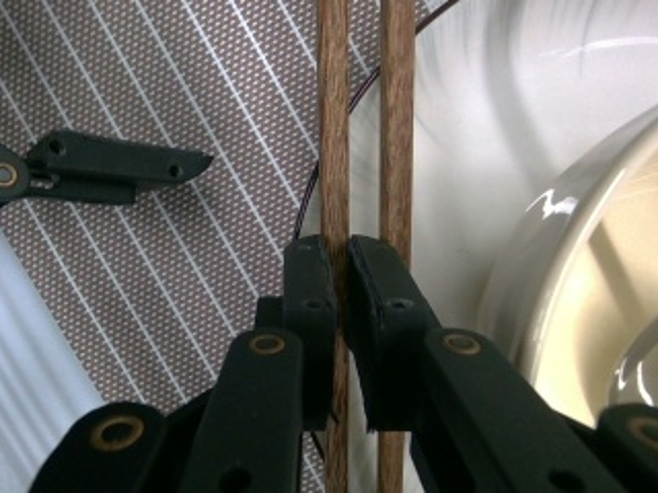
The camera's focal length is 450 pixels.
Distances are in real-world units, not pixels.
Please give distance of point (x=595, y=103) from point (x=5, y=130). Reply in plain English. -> Straight-line distance, point (x=595, y=103) to point (x=5, y=130): 180 millimeters.
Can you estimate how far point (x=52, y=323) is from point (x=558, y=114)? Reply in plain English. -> From point (x=558, y=114) to point (x=52, y=323) it is 169 millimeters.
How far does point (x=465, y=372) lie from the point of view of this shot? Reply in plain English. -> The distance between the lens and point (x=465, y=372) is 64 millimeters.
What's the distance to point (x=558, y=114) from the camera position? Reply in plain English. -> Point (x=558, y=114) sits 131 millimeters from the camera.
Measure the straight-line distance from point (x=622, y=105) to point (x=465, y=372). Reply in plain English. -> Between point (x=622, y=105) and point (x=465, y=372), the distance is 110 millimeters.
